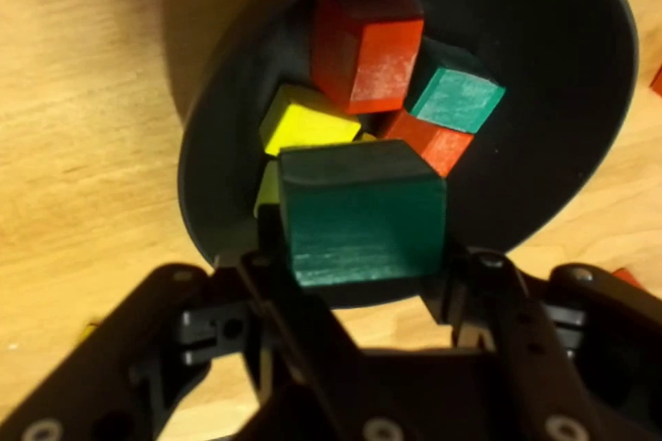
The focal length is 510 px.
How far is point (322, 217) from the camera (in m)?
0.130
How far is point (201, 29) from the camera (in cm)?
20.9
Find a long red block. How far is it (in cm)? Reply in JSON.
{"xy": [366, 17], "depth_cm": 18.4}
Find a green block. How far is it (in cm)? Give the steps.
Position in the image: (360, 188)
Endpoints: (282, 219), (445, 204)
Apparent span = sqrt((445 - 282)^2 + (219 - 204)^2) = 164 px
Physical span ≈ 4.2 cm
Depth = focal length * physical span / apparent span = 510 * 4.2 / 164 = 13.1 cm
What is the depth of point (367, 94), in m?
0.203
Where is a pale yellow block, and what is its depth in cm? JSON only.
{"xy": [305, 122], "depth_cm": 22.5}
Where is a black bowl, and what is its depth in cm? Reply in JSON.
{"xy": [526, 5], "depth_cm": 20.6}
